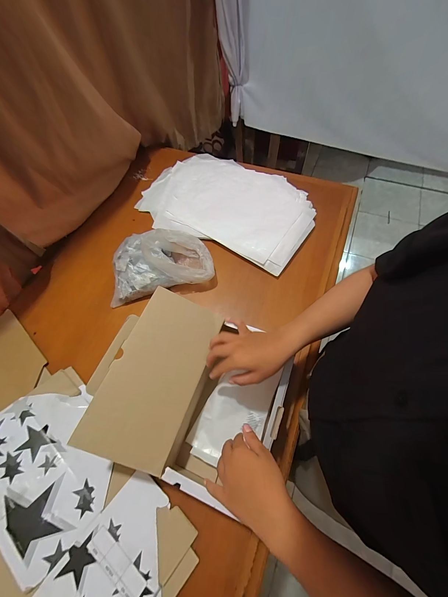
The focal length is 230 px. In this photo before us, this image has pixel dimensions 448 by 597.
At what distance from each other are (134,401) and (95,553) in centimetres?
24.8

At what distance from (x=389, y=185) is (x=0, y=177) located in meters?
2.359

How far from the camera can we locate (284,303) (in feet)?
1.952

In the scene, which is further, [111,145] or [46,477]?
[111,145]

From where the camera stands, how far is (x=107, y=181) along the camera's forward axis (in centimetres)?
76.1

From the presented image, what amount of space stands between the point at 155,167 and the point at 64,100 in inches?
13.41

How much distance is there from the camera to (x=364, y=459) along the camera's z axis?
36.3cm

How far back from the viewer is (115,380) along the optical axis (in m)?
0.377

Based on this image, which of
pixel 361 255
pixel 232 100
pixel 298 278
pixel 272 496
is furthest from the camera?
pixel 361 255

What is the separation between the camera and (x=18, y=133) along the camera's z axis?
49.4 centimetres

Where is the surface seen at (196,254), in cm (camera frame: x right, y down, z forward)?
(-7.6, -12.0, 63.1)

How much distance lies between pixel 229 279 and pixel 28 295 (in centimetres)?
55.1

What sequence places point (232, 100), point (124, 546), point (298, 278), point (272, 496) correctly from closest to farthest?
point (272, 496) → point (124, 546) → point (298, 278) → point (232, 100)

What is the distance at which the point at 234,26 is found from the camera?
0.718 metres

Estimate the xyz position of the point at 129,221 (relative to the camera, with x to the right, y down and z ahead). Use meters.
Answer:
(-0.297, -0.243, 0.728)

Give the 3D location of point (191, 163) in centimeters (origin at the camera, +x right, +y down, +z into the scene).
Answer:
(-11.4, -47.5, 81.4)

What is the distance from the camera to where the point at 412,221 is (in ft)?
5.471

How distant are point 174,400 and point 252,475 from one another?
17.4cm

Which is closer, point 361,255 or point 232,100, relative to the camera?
point 232,100

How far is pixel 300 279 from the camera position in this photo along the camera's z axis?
1.984 ft

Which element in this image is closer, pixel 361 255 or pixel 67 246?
pixel 67 246

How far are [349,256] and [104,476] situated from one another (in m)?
1.691

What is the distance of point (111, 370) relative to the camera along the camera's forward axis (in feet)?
1.234
